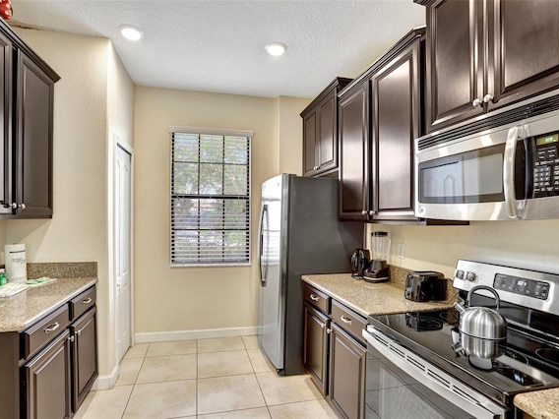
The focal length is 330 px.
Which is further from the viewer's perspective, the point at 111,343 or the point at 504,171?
the point at 111,343

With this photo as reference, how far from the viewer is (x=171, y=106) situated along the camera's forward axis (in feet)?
12.1

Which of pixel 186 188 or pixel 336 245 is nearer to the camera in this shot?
pixel 336 245

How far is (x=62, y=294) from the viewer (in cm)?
207

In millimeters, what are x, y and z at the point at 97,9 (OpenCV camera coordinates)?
(-1255, -1382, 2247)

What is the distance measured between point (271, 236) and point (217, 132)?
148cm

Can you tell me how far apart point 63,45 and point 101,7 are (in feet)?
1.96

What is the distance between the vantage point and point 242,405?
2475 mm

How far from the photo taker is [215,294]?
12.4 feet

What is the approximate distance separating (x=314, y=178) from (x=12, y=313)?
2.23m

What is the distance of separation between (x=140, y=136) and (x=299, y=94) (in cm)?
187

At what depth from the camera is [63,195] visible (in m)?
2.56

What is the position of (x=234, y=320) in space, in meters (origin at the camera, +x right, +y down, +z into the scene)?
(-0.53, 1.30, 3.85)

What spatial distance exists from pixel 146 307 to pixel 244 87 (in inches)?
105

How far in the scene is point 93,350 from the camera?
253 cm

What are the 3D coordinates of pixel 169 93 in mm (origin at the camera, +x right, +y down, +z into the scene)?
(-1240, -1304, 3689)

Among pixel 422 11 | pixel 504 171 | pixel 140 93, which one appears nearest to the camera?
pixel 504 171

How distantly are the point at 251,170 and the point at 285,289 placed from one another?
160 centimetres

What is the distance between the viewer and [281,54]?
2.87m

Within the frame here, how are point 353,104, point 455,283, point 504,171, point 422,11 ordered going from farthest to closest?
point 353,104 > point 422,11 > point 455,283 > point 504,171

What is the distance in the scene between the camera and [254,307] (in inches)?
154

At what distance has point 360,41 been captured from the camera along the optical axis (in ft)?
8.80
